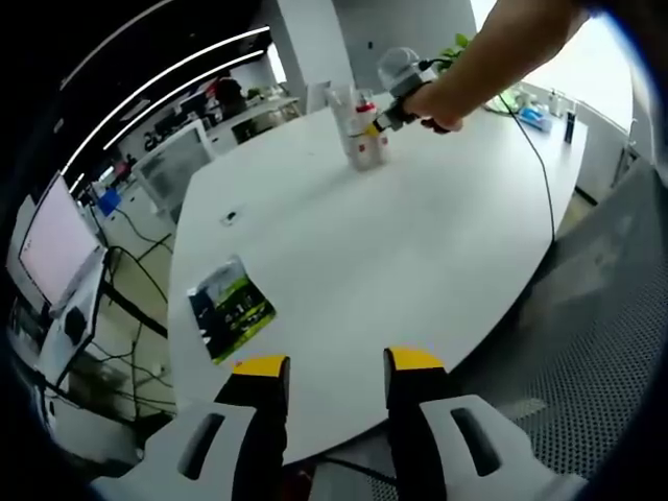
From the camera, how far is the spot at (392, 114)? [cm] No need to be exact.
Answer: roughly 30cm
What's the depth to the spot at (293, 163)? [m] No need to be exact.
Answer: roughly 0.56m
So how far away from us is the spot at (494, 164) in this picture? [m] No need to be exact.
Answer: roughly 0.37m
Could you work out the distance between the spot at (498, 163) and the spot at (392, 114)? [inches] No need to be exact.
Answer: roughly 11in
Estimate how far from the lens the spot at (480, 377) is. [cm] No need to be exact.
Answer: roughly 16cm
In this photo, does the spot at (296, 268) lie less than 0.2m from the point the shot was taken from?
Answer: no
